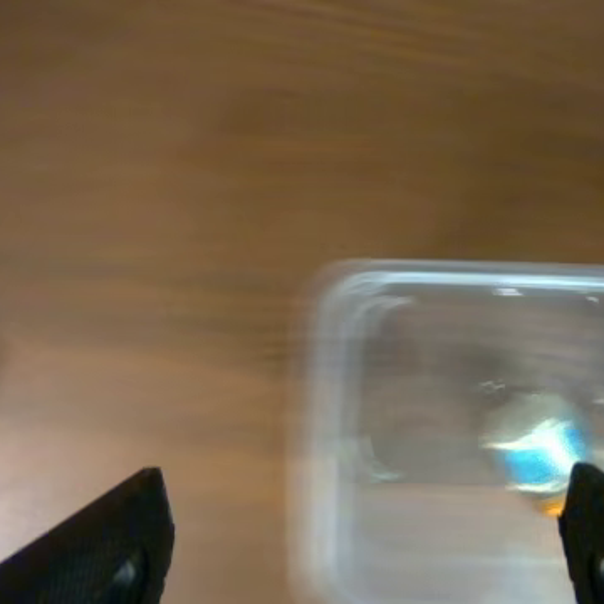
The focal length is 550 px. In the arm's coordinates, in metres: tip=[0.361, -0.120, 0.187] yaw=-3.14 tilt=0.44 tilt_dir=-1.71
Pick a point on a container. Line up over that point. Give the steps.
Container: pixel (440, 334)
Going straight down, the gripper lands at: (346, 356)
Error right in the image ≈ 0.051 m
Error up in the image ≈ 0.012 m
Image right, in the arm's axes = (cos(yaw), sin(yaw)) = (cos(-3.14), sin(-3.14)) = (-1.000, -0.002)
Image up, in the arm's axes = (-sin(yaw), cos(yaw)) = (0.002, -1.000)
Move = error right × image right + error up × image up = 0.051 × (-1.000, -0.002) + 0.012 × (0.002, -1.000) = (-0.051, -0.012) m
Target = tip + move = (0.361, -0.120) + (-0.051, -0.012) = (0.310, -0.132) m
Distance to move = √((-0.051)² + (-0.012)²) = 0.052 m
Lined up before moving (within 0.02 m)? 0.052 ≥ 0.02, so no
